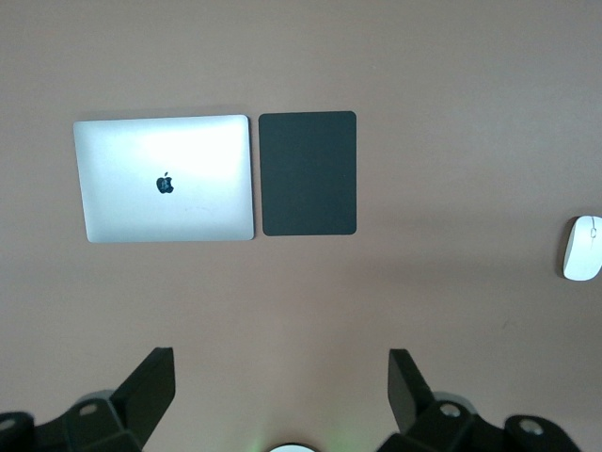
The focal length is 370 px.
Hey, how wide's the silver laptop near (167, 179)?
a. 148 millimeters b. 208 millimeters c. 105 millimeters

b. 208 millimeters

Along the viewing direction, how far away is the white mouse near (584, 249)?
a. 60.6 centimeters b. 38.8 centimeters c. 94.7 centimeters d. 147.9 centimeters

a. 60.6 centimeters

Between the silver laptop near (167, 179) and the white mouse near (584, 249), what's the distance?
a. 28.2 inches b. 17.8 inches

a. 28.2 inches

